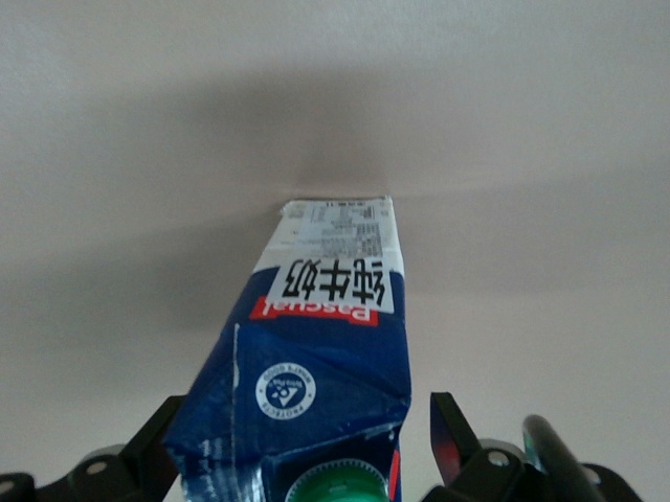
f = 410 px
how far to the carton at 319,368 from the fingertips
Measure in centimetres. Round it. 4
